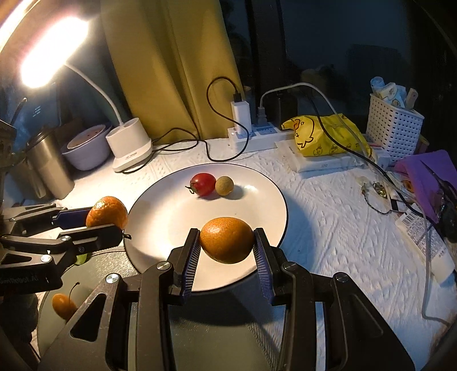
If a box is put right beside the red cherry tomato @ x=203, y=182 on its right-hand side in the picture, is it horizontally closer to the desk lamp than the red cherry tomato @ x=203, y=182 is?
no
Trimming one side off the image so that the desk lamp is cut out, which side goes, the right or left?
left
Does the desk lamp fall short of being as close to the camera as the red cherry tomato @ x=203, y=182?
yes
